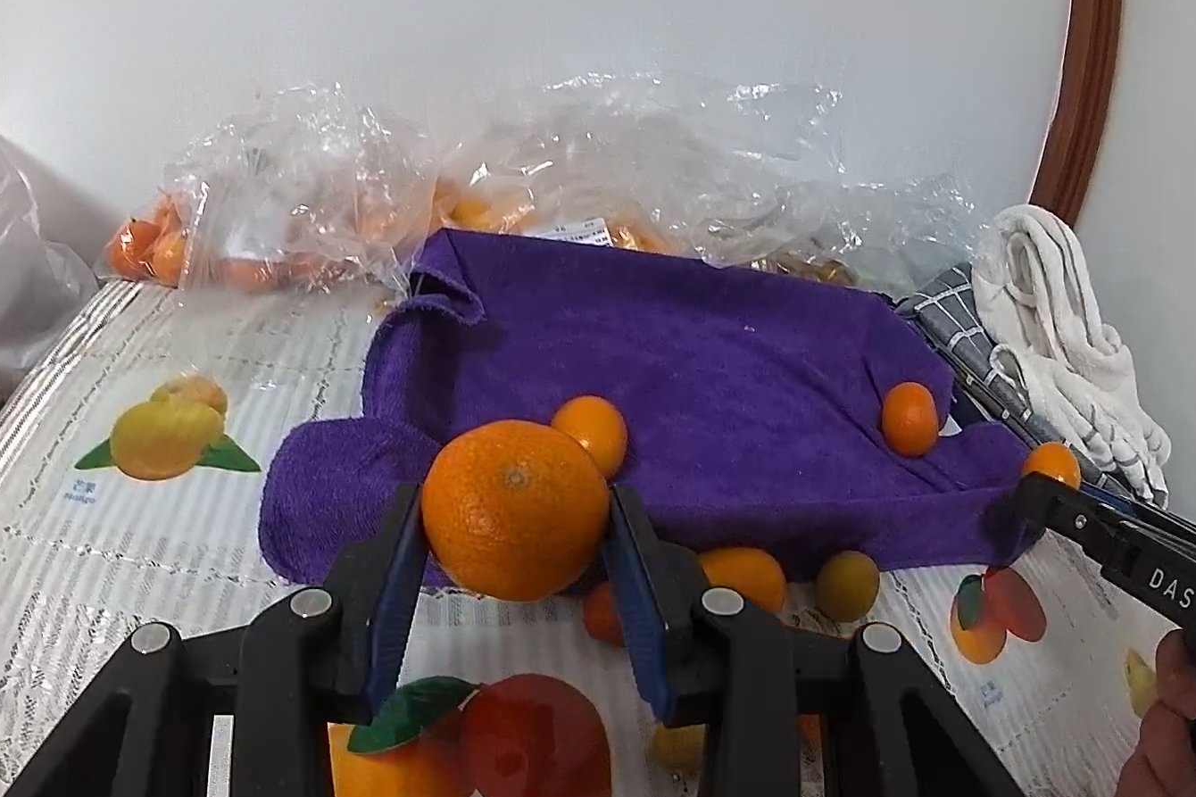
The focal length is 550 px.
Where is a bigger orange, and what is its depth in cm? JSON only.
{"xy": [515, 498], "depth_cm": 10.3}
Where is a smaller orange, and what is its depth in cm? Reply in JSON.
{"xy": [585, 418], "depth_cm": 20.7}
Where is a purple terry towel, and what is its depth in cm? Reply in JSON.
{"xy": [748, 381], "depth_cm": 29.1}
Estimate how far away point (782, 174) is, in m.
0.370
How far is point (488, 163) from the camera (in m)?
0.349
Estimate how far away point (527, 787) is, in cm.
11.8
